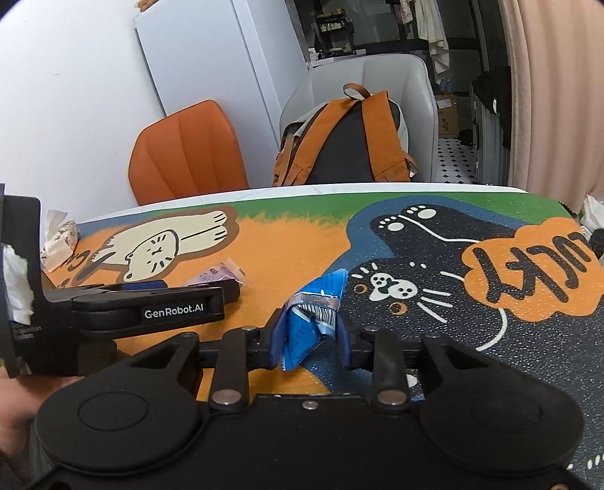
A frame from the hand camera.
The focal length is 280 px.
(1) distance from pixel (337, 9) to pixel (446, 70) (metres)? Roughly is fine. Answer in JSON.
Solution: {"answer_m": 1.36}
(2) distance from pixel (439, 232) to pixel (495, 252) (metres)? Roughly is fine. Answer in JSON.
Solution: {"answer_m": 0.06}
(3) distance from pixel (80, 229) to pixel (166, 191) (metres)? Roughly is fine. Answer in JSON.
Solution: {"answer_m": 0.43}
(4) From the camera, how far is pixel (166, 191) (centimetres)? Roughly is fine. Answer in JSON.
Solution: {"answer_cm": 100}
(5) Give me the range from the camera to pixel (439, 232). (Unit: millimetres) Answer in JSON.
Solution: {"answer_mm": 242}
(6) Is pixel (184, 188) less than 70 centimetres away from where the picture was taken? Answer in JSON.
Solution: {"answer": false}
